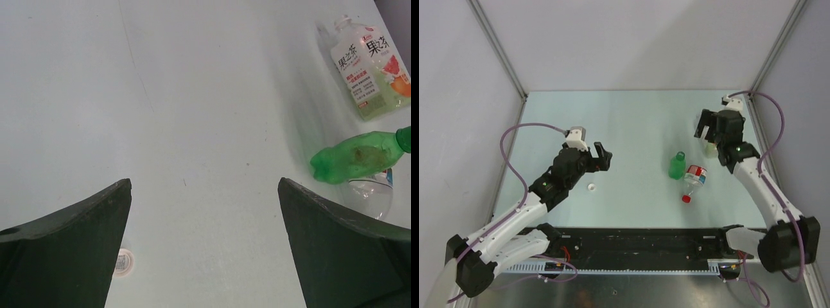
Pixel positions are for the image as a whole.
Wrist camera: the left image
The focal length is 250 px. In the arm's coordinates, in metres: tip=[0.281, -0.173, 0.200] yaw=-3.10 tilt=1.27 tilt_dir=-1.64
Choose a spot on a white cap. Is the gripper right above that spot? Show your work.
White cap: at (123, 262)
Spot straight below the gripper: (158, 220)
Error right in the image ≈ -0.037 m
Error up in the image ≈ -0.048 m
Image right, in the arm's axes = (cos(yaw), sin(yaw)) = (cos(-3.10), sin(-3.10)) = (-0.999, -0.042)
Image up, in the arm's axes = (-sin(yaw), cos(yaw)) = (0.042, -0.999)
Move = error right × image right + error up × image up = -0.037 × (-0.999, -0.042) + (-0.048) × (0.042, -0.999) = (0.035, 0.050) m
Goal = tip + move = (0.281, -0.173) + (0.035, 0.050) = (0.316, -0.123) m
Length of the move = √(0.035² + 0.050²) = 0.061 m
Lined up (within 0.02 m)? 0.061 ≥ 0.02, so no
